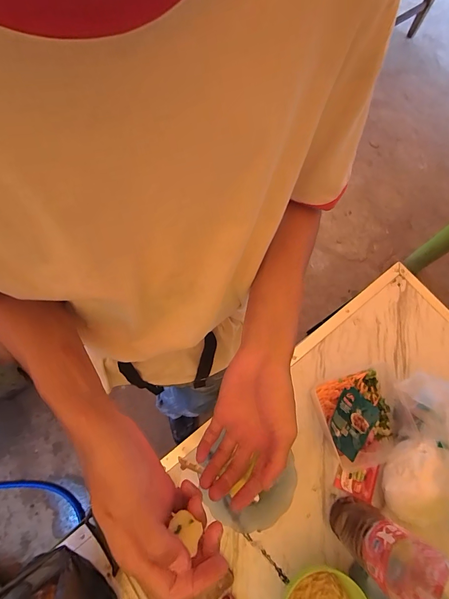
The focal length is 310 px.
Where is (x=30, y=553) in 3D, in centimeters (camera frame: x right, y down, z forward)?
(-72.1, 94.2, 116.4)

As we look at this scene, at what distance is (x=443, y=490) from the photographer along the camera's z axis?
53.5 centimetres

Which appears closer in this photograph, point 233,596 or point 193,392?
point 233,596

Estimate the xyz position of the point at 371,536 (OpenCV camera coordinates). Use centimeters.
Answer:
(21.9, 35.3, 46.7)

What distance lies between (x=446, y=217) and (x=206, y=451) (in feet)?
5.634

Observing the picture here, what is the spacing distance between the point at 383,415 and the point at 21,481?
4.447 ft

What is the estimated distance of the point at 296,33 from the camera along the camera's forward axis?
0.186 m

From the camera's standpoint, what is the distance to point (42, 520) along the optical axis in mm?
1214

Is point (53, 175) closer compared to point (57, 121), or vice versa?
point (57, 121)

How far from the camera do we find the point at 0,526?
1.196 meters

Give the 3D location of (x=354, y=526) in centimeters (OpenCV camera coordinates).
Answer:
(21.6, 37.7, 52.1)

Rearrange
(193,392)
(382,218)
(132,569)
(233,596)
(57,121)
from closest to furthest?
(57,121)
(132,569)
(233,596)
(193,392)
(382,218)

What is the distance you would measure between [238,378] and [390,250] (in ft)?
4.982

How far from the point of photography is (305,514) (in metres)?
0.609

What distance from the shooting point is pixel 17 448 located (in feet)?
4.125

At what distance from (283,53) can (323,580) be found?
741 millimetres

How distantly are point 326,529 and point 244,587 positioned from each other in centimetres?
18.2

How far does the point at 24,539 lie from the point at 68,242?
1484mm

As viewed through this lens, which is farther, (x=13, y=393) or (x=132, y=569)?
(x=13, y=393)

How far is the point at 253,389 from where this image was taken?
0.314 metres

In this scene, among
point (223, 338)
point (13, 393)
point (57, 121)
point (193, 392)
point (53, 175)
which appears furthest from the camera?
point (13, 393)

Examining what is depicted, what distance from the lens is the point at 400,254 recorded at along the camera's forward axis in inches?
62.70

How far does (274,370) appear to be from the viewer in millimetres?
306
